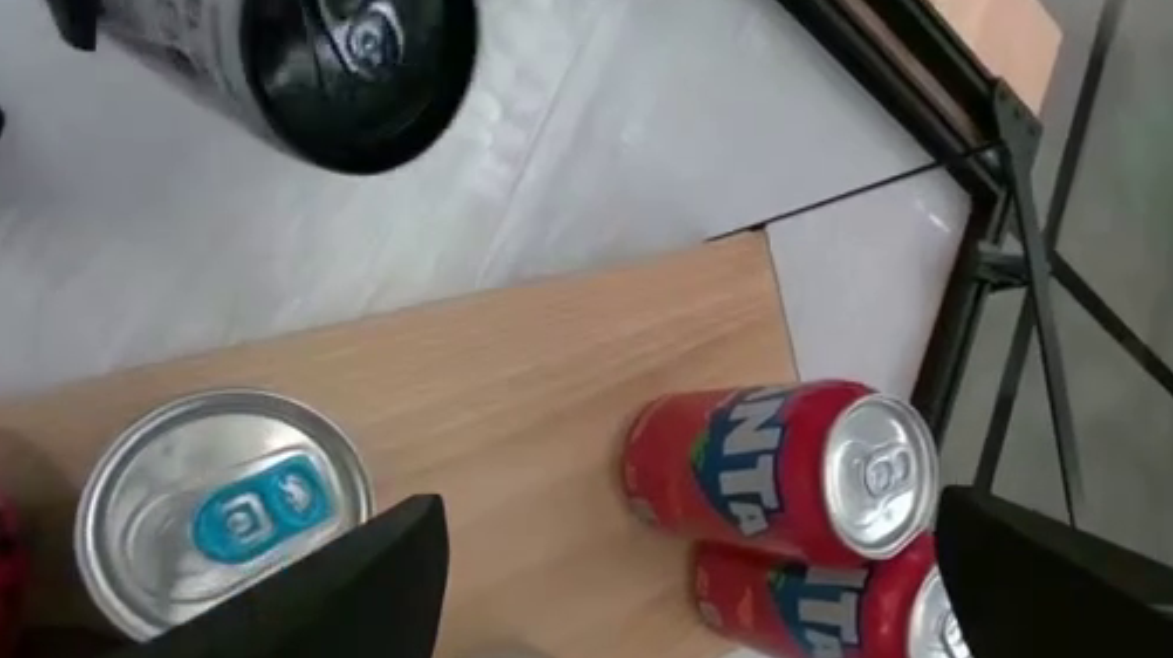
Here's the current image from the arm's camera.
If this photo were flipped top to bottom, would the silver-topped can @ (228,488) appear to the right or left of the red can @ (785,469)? Left.
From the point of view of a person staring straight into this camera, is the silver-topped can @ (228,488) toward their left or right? Right.
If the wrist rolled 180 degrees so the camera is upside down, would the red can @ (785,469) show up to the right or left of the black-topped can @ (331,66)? Left.
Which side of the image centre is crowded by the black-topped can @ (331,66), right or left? Left.
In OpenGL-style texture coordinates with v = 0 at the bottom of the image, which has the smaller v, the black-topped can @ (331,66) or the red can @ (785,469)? The red can.
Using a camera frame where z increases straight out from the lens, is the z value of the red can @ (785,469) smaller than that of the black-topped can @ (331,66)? No.
